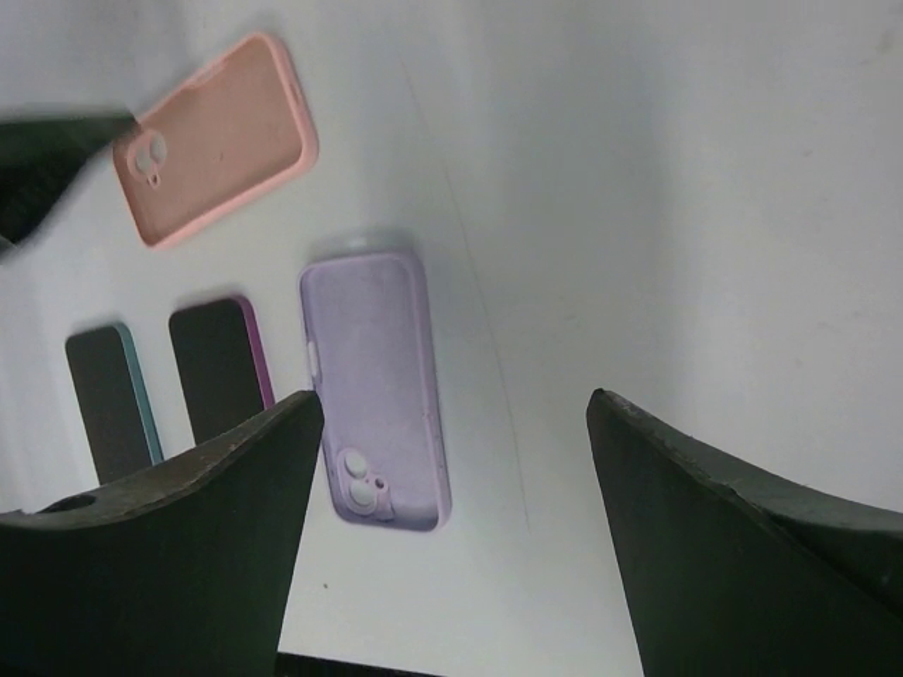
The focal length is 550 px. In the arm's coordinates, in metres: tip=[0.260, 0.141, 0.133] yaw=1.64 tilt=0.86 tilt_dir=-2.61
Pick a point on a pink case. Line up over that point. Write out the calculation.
Pink case: at (230, 134)
Where the gripper would land: (573, 347)
Gap right in the picture ≈ -0.201 m
Gap up in the picture ≈ 0.113 m
Picture right, in the arm's axes = (cos(yaw), sin(yaw)) = (cos(1.64), sin(1.64)) = (-0.069, 0.998)
Picture up, in the arm's axes = (-sin(yaw), cos(yaw)) = (-0.998, -0.069)
Move = gap right × picture right + gap up × picture up = -0.201 × (-0.069, 0.998) + 0.113 × (-0.998, -0.069) = (-0.099, -0.208) m
Goal = tip + move = (0.260, 0.141) + (-0.099, -0.208) = (0.161, -0.067) m
Length of the move = √((-0.099)² + (-0.208)²) = 0.230 m
Already lined up (within 0.02 m)? 0.230 ≥ 0.02, so no
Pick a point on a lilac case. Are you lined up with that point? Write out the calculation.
Lilac case: at (364, 306)
Where the gripper would land: (573, 347)
Gap right in the picture ≈ -0.113 m
Gap up in the picture ≈ 0.015 m
Picture right, in the arm's axes = (cos(yaw), sin(yaw)) = (cos(1.64), sin(1.64)) = (-0.069, 0.998)
Picture up, in the arm's axes = (-sin(yaw), cos(yaw)) = (-0.998, -0.069)
Move = gap right × picture right + gap up × picture up = -0.113 × (-0.069, 0.998) + 0.015 × (-0.998, -0.069) = (-0.007, -0.114) m
Goal = tip + move = (0.260, 0.141) + (-0.007, -0.114) = (0.253, 0.027) m
Length of the move = √((-0.007)² + (-0.114)²) = 0.114 m
Lined up (within 0.02 m)? 0.114 ≥ 0.02, so no
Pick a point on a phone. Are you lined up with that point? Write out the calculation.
Phone: at (107, 381)
Where the gripper would land: (573, 347)
Gap right in the picture ≈ -0.338 m
Gap up in the picture ≈ -0.046 m
Picture right, in the arm's axes = (cos(yaw), sin(yaw)) = (cos(1.64), sin(1.64)) = (-0.069, 0.998)
Picture up, in the arm's axes = (-sin(yaw), cos(yaw)) = (-0.998, -0.069)
Move = gap right × picture right + gap up × picture up = -0.338 × (-0.069, 0.998) + (-0.046) × (-0.998, -0.069) = (0.069, -0.334) m
Goal = tip + move = (0.260, 0.141) + (0.069, -0.334) = (0.329, -0.193) m
Length of the move = √(0.069² + (-0.334)²) = 0.341 m
Lined up (within 0.02 m)? 0.341 ≥ 0.02, so no
